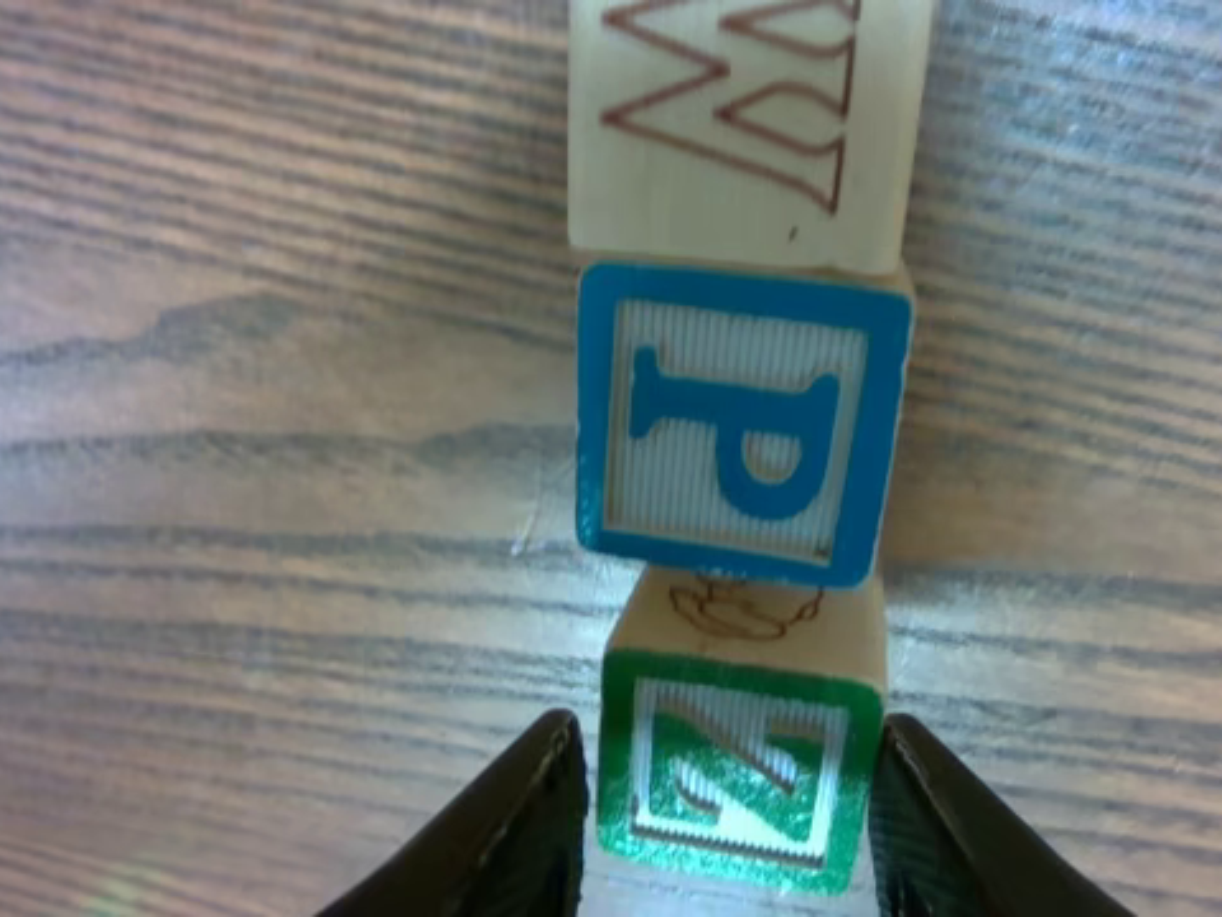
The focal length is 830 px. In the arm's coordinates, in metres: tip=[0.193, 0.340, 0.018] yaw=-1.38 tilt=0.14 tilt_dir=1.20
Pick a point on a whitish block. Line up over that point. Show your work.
Whitish block: pixel (744, 98)
Where the gripper would land: (721, 758)
Error right in the image ≈ 0.002 m
Error up in the image ≈ 0.070 m
Image right, in the arm's axes = (cos(yaw), sin(yaw)) = (cos(-1.38), sin(-1.38)) = (0.190, -0.982)
Image up, in the arm's axes = (-sin(yaw), cos(yaw)) = (0.982, 0.190)
Move = error right × image right + error up × image up = 0.002 × (0.190, -0.982) + 0.070 × (0.982, 0.190) = (0.069, 0.011) m
Target = tip + move = (0.193, 0.340) + (0.069, 0.011) = (0.262, 0.351) m
Distance to move = √(0.069² + 0.011²) = 0.070 m
Lined up already (within 0.02 m)? 0.070 ≥ 0.02, so no
